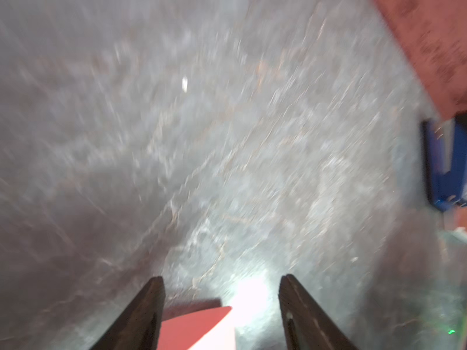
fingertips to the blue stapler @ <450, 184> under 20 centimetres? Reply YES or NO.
NO.
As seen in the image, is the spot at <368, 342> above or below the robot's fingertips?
Below.
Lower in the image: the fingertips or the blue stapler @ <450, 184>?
The fingertips.
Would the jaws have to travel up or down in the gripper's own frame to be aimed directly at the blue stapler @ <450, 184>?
Down.
